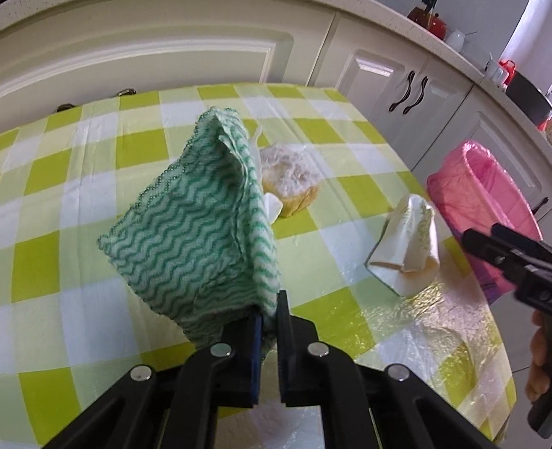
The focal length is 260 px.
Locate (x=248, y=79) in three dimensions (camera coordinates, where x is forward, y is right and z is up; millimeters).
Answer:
(375, -43, 237)

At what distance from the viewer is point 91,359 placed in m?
0.123

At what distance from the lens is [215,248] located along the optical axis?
4.22 inches

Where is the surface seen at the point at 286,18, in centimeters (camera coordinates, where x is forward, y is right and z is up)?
(29.7, 1.8, 30.9)

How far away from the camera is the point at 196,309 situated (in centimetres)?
11.2

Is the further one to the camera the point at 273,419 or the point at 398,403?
the point at 273,419

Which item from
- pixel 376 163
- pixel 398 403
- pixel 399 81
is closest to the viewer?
pixel 398 403

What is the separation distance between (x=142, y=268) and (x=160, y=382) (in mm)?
55

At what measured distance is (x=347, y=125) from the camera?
36.3cm

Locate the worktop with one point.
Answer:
[39, 255]

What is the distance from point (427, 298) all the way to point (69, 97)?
1.707ft

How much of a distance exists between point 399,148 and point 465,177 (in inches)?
20.75

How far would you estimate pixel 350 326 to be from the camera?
18.7 cm

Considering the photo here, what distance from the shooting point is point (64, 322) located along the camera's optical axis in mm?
128

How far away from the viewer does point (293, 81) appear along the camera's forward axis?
1.351 ft

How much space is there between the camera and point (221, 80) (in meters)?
0.357

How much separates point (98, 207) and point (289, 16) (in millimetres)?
361

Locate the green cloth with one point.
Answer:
(203, 229)
